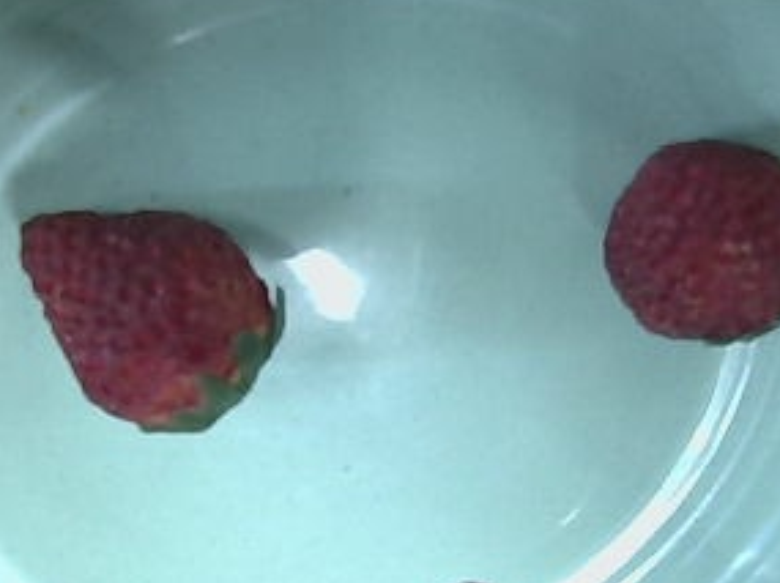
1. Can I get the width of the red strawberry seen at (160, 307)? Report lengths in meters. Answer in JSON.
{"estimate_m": 0.033}
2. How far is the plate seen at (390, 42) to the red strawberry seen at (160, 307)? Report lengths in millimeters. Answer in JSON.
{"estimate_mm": 49}
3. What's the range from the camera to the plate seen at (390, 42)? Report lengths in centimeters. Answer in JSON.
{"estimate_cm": 17.8}
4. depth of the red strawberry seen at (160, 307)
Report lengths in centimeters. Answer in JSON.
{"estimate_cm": 17.6}
